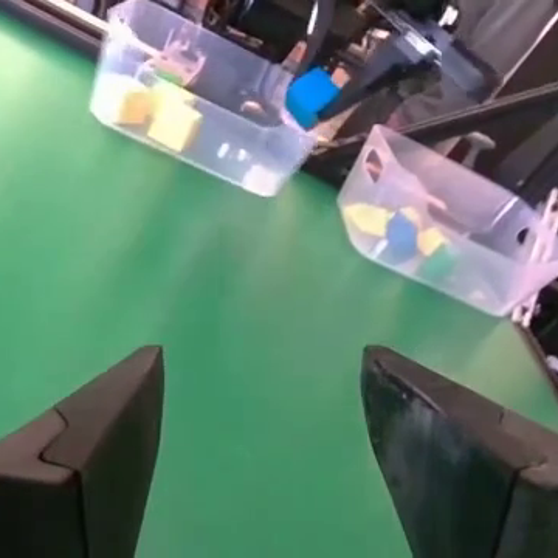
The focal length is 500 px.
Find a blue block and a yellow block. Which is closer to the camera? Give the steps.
Blue block: pixel (313, 90), depth: about 36.6 cm
Yellow block: pixel (175, 124), depth: about 40.5 cm
Compare the depths: 36.6 < 40.5
Answer: blue block
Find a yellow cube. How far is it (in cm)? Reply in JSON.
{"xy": [430, 237], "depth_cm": 42.9}
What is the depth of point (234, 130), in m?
0.398
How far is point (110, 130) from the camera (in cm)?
41.4
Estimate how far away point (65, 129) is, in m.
0.382
